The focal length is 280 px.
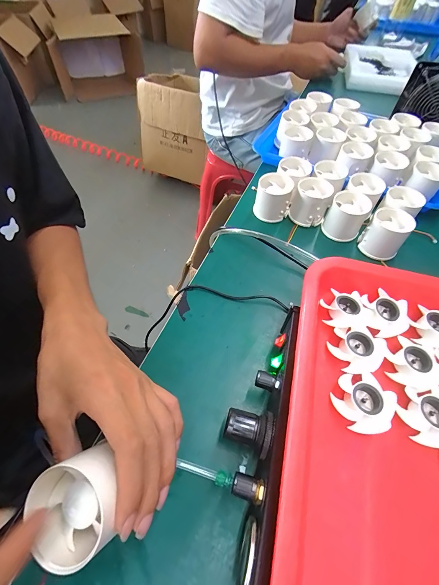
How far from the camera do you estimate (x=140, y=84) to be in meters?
1.305

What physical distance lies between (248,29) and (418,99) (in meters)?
0.426

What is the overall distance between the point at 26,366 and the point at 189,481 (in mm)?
195

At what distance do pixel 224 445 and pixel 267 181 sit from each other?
1.213ft

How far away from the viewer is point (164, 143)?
4.708 ft

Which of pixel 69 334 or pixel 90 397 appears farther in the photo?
pixel 69 334

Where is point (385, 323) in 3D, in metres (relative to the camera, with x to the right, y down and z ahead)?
(0.151, 0.028, 0.249)

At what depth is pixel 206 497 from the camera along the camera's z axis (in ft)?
0.782

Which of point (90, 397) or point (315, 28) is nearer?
point (90, 397)

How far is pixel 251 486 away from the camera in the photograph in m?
0.204

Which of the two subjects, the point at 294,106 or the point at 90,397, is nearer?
the point at 90,397

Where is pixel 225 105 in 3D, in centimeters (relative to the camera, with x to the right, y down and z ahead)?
(1.9, -57.6, 84.9)

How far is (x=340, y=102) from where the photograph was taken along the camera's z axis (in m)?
0.559

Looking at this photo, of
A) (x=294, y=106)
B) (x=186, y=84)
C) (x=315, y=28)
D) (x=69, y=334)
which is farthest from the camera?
(x=186, y=84)

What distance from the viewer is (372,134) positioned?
49.5 centimetres

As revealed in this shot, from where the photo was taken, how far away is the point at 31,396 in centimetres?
27.3

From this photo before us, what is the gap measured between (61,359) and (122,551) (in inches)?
6.37

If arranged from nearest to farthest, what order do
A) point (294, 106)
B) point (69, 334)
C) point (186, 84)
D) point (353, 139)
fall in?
point (69, 334)
point (353, 139)
point (294, 106)
point (186, 84)

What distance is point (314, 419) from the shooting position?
0.703 ft

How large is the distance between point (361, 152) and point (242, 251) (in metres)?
0.277

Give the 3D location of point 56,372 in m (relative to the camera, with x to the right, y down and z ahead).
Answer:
(-0.117, 0.057, 0.198)

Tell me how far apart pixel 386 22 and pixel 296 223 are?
1.255 meters

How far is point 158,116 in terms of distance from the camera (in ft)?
4.444
